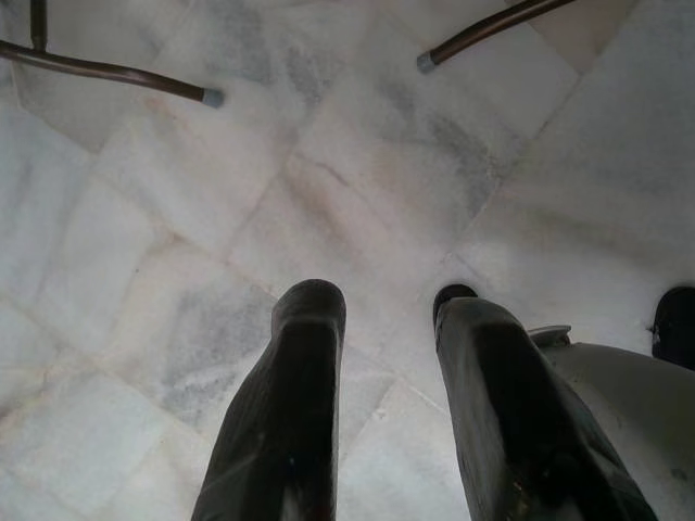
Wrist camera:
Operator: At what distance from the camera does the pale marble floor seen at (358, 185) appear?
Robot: roughly 0.641 m
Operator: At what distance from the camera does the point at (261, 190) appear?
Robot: roughly 0.663 m
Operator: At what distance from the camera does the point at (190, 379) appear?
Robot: roughly 0.686 m
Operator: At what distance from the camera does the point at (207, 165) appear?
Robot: roughly 0.675 m
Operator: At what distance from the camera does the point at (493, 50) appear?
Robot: roughly 0.611 m
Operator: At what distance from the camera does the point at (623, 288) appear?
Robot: roughly 0.591 m
